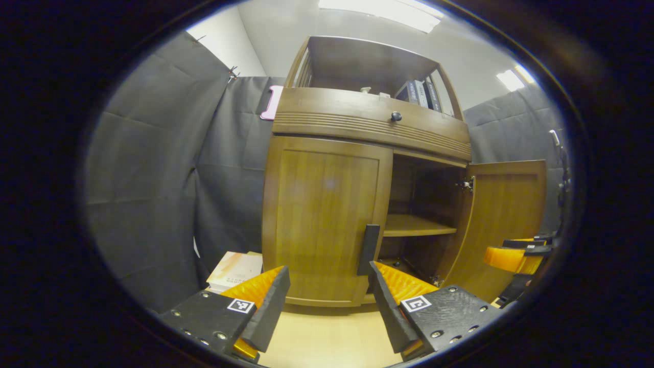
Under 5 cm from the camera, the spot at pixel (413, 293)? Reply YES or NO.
NO.
